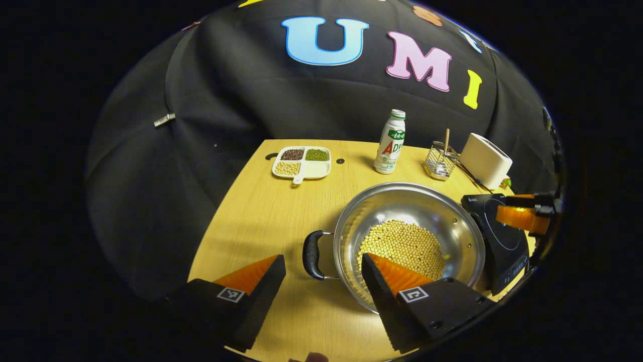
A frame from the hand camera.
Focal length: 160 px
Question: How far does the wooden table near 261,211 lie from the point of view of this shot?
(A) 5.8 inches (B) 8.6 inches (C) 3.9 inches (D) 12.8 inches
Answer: (D)

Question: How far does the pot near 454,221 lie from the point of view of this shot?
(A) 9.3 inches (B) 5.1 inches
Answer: (A)

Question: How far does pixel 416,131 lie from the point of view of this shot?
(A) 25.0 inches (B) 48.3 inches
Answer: (A)

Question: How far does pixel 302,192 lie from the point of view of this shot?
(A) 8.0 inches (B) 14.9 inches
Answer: (B)

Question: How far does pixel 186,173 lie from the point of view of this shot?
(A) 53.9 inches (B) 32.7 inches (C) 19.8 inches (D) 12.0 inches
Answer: (C)

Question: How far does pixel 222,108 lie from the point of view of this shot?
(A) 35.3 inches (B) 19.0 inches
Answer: (B)

